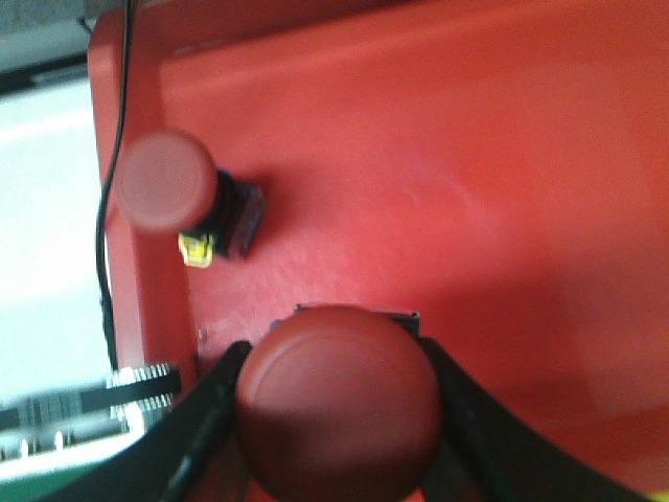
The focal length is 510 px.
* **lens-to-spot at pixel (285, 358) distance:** 3.5 inches.
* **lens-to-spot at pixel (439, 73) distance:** 10.5 inches.
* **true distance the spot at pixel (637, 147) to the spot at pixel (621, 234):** 1.7 inches.
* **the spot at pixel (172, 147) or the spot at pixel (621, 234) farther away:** The spot at pixel (621, 234).
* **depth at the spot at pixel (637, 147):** 9.8 inches.
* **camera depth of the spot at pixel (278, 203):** 10.3 inches.
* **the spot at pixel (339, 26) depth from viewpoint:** 10.9 inches.
